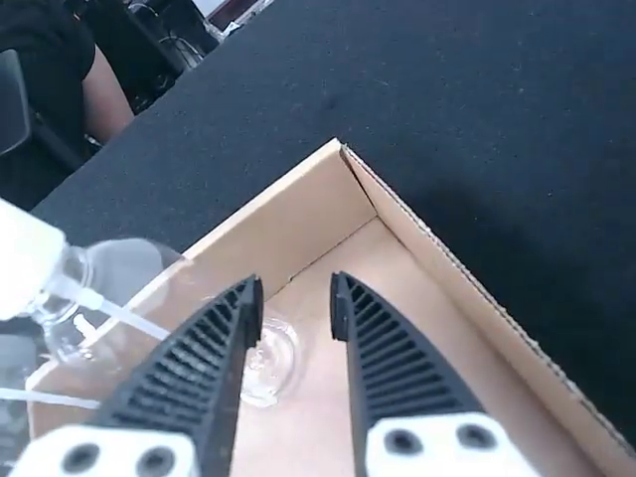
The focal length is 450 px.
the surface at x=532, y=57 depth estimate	19.6 cm
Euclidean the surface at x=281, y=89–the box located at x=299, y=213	11.0 cm
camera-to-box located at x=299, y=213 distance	16.9 cm
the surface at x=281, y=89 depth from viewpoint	25.2 cm
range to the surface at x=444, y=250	12.3 cm
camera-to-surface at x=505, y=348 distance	13.6 cm
